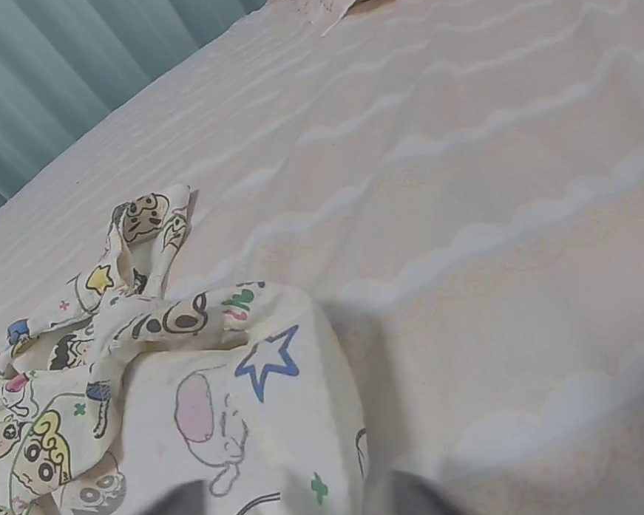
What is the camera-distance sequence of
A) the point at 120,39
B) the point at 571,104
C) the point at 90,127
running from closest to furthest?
1. the point at 571,104
2. the point at 120,39
3. the point at 90,127

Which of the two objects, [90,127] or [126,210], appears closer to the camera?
[126,210]

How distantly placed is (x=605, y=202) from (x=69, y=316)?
322mm

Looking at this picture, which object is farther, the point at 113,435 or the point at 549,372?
the point at 113,435

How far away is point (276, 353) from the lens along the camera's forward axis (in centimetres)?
11.7

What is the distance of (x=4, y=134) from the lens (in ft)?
3.847

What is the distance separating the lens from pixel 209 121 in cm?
43.0

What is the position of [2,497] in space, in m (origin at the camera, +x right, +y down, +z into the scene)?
(-0.191, 0.143, 0.157)

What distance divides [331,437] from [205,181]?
0.269m

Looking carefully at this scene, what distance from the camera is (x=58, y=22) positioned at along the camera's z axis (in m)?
1.027

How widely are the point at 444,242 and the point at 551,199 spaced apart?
0.052 metres

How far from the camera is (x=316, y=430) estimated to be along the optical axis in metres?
0.101

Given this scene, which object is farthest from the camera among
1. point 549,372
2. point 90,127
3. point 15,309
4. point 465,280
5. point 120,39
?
point 90,127

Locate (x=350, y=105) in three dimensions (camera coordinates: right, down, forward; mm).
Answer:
(23, -117, 287)

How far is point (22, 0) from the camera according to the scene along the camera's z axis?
0.932m

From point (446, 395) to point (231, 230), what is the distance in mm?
176

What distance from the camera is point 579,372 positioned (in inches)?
4.20

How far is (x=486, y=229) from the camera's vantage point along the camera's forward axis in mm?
160

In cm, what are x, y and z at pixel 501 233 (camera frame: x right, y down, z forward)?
(7.6, -1.1, 15.5)

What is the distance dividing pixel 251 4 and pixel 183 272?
1345 millimetres

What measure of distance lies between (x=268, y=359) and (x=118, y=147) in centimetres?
64.4

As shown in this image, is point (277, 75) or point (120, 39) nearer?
point (277, 75)

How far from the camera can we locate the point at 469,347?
0.129m
